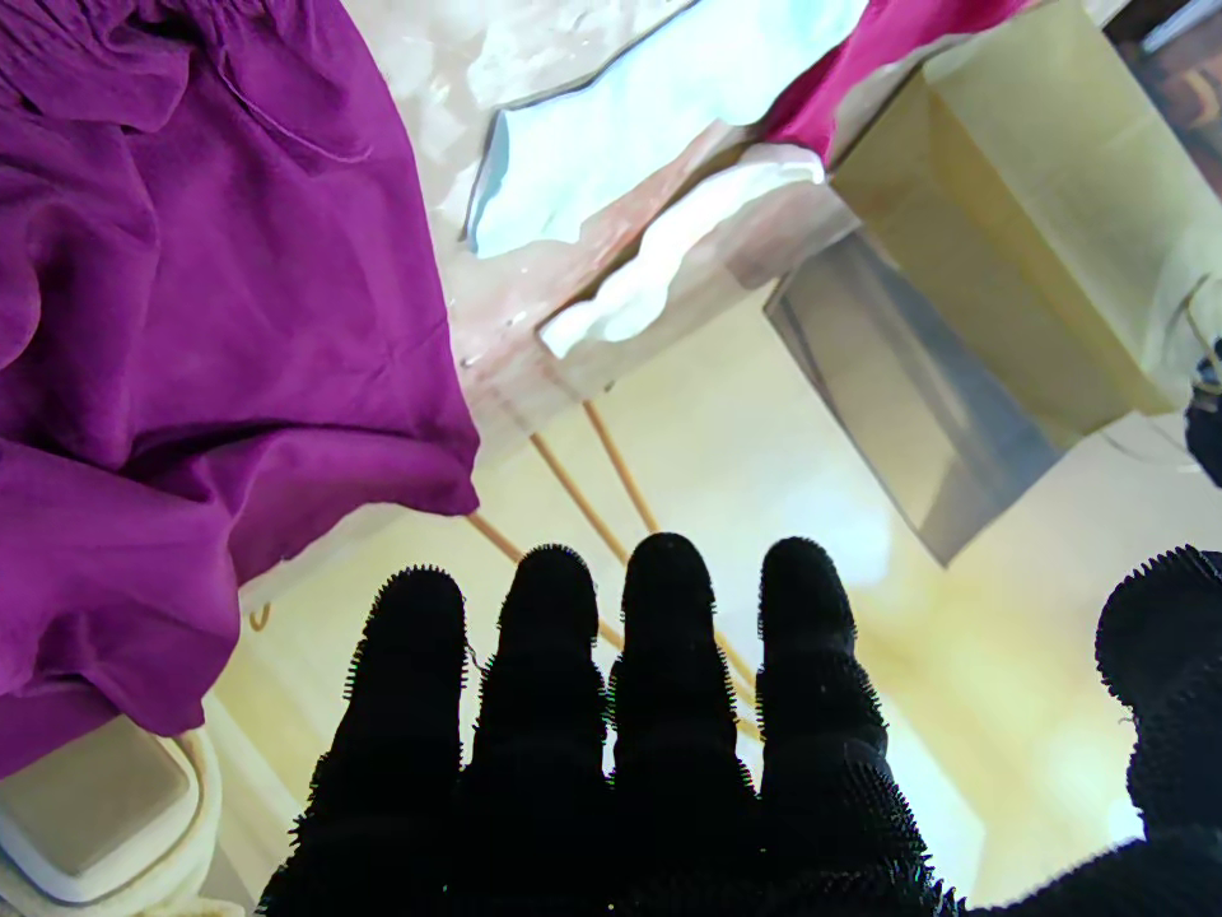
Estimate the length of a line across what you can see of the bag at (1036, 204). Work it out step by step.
Actual size ≈ 27.0 cm
Opposite edges: (931, 60), (1182, 405)
Size in pixels = √((1182 - 931)² + (405 - 60)²) = 427 px
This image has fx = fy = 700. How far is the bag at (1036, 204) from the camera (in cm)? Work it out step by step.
Distance from the camera = focal length · actual size / size in pixels = 700 · 27.0 / 427 = 44.3 cm
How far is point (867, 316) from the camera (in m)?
0.849
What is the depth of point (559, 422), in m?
0.672
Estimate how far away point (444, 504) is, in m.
0.448
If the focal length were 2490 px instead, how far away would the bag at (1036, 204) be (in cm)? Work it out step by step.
Distance from the camera = focal length · actual size / size in pixels = 2490 · 27.0 / 427 = 157.4 cm
